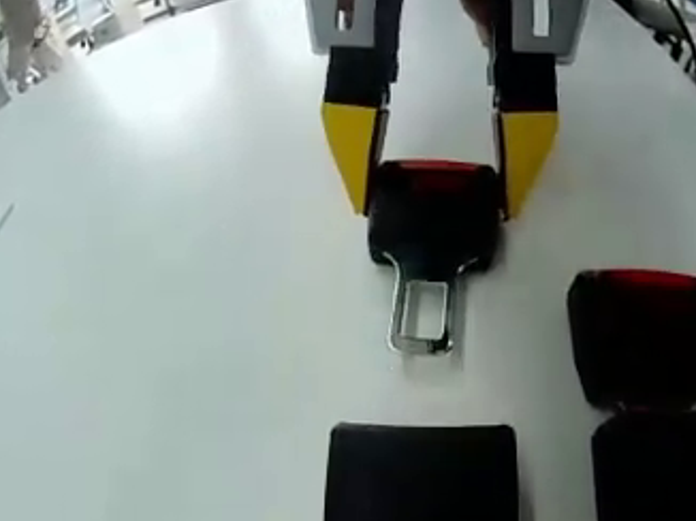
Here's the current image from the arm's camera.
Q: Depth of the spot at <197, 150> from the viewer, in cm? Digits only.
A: 27.1
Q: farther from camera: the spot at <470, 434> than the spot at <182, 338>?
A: no
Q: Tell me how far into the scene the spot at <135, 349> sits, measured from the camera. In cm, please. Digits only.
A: 17.9
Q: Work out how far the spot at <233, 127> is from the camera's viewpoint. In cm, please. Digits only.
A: 28.1
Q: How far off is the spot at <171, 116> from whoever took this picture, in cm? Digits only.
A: 31.9
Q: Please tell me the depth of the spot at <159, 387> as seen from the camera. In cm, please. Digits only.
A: 16.4
